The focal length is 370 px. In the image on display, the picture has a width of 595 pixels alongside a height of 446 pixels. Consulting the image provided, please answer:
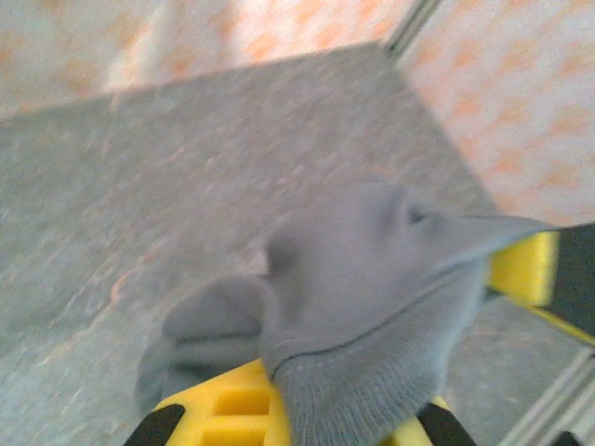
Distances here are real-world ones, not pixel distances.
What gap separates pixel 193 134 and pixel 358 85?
0.342 metres

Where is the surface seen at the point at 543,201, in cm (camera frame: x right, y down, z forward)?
(46.4, -4.2, 67.1)

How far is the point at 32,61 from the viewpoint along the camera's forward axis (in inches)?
17.12

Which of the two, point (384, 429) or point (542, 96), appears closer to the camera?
point (384, 429)

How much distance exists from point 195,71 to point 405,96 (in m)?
0.411

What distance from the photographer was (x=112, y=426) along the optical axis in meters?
0.381

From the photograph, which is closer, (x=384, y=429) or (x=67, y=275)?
(x=384, y=429)

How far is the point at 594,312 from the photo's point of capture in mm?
150

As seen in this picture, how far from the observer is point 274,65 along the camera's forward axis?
65.2cm

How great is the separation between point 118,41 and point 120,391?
1.403ft

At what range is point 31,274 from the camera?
1.345 feet

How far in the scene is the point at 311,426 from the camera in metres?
0.064

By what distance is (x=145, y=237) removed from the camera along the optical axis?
466 millimetres

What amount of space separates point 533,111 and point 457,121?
0.148m

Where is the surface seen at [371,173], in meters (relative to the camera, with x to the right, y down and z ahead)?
(0.134, -0.087, 0.625)

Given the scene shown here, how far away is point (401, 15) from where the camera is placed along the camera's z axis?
73.3cm

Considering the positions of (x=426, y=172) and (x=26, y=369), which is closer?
(x=26, y=369)
